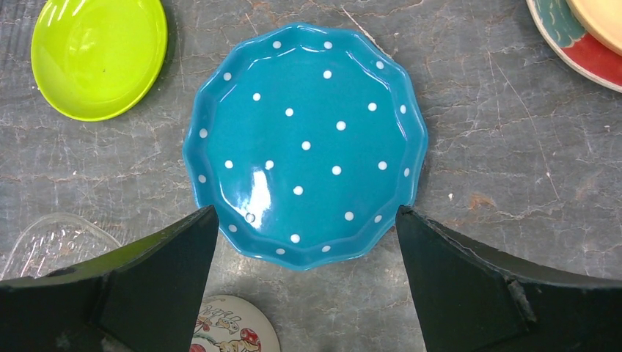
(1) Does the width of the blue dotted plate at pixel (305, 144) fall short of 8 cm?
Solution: no
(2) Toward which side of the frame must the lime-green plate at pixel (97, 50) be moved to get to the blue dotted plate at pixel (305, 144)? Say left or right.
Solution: right
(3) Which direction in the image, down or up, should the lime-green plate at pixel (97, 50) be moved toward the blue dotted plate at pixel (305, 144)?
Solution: down
